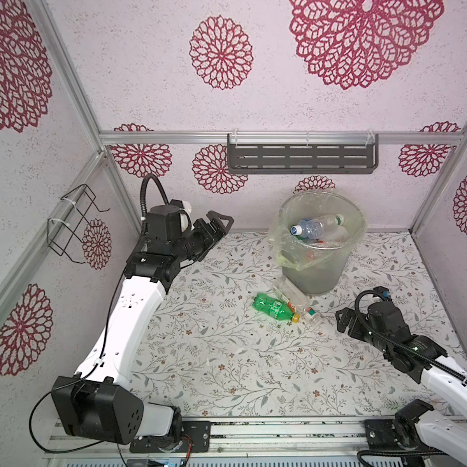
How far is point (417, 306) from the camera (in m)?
1.010
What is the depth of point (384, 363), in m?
0.880
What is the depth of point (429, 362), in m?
0.542
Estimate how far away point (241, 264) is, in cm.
112.6
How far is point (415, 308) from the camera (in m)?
1.003
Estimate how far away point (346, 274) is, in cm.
109.7
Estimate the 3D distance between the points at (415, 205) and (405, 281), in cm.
33.9
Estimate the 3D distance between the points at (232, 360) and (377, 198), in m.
0.831
